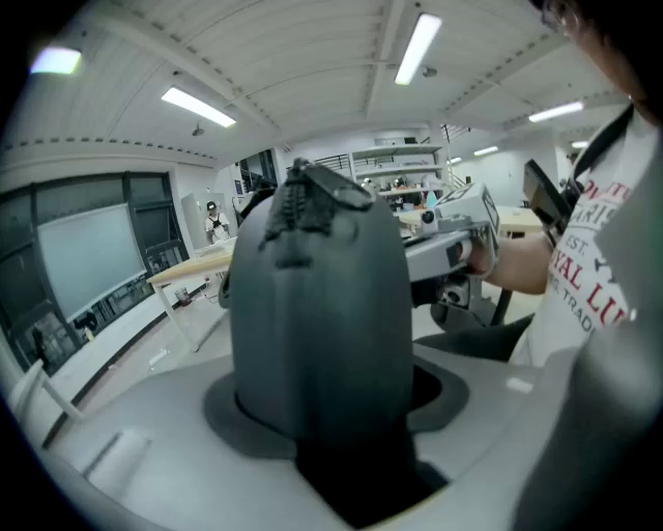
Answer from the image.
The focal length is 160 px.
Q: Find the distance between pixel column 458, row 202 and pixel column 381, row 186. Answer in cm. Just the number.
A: 386
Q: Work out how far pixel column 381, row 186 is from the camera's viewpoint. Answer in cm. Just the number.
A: 340
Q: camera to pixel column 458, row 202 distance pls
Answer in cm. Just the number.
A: 13
